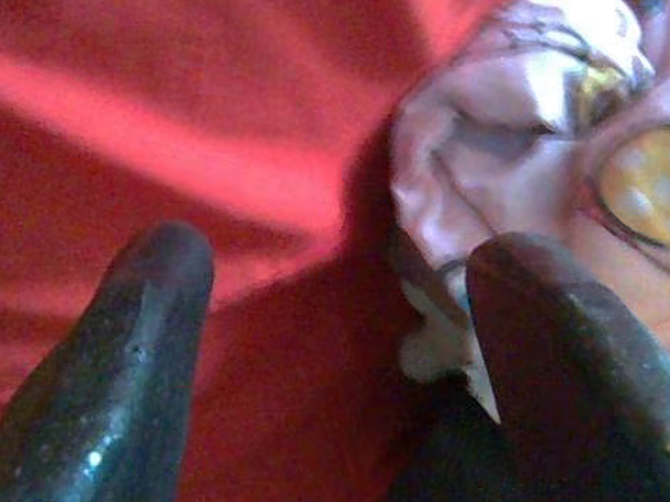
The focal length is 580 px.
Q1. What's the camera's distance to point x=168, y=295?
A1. 7.4 cm

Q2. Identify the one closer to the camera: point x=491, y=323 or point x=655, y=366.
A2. Point x=655, y=366

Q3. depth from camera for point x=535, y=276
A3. 8.3 cm

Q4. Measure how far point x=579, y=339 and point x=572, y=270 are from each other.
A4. 1.5 cm

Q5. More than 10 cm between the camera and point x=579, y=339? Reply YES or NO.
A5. NO

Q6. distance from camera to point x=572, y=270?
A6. 8.1 cm

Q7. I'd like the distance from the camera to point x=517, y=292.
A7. 8.6 cm

